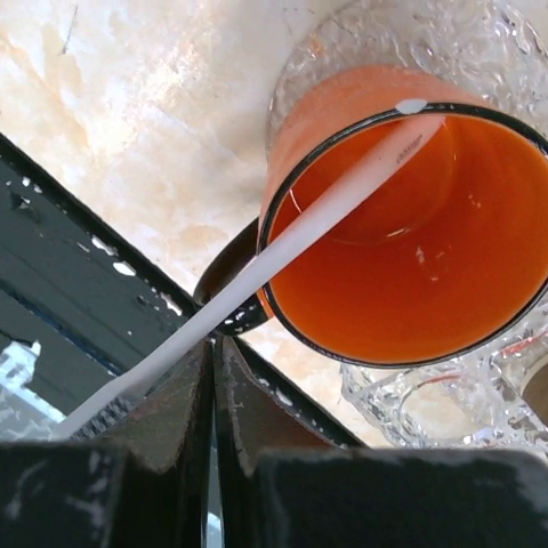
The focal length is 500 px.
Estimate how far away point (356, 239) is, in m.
0.22
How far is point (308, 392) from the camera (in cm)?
29.9
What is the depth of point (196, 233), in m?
0.25
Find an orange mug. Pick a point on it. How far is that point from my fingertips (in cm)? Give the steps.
Where the fingertips would meet: pixel (214, 345), depth: about 14.9 cm
Orange mug: pixel (434, 267), depth: about 18.2 cm
Ahead = object depth - fingertip depth = 18.2 - 14.9 = 3.3 cm
Right of the fingertips: about 8.0 cm
Down from the fingertips: about -2.4 cm
Distance = sqrt(ahead^2 + right^2 + down^2) = sqrt(3.3^2 + 8.0^2 + (-2.4)^2) = 9.0 cm
